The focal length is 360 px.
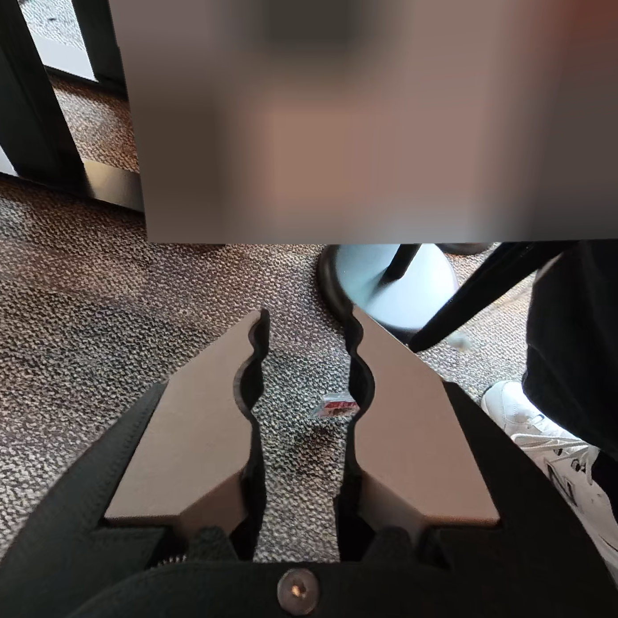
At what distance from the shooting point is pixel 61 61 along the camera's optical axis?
0.701 m

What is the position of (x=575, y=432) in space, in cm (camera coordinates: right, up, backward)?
(28.3, -13.5, -36.5)

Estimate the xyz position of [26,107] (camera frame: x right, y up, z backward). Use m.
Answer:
(-0.344, 0.240, -0.466)

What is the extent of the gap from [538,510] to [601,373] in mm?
330

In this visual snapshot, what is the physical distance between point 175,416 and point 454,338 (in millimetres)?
571

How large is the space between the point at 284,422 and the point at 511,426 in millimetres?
316

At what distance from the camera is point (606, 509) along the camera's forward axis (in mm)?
391

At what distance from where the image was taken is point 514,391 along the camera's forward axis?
20.24 inches

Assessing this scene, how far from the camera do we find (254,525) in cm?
38.7

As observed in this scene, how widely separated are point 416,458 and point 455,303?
250 mm

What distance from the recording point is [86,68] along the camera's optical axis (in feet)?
2.329

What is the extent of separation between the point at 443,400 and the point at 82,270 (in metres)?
0.564

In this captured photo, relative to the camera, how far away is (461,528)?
5.8 cm

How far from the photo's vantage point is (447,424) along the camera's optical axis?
3.10 inches

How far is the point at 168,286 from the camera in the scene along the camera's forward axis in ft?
1.750

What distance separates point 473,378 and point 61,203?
2.273 ft

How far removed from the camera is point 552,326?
34.2 cm

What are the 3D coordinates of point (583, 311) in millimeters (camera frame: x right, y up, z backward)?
(239, -6, -310)
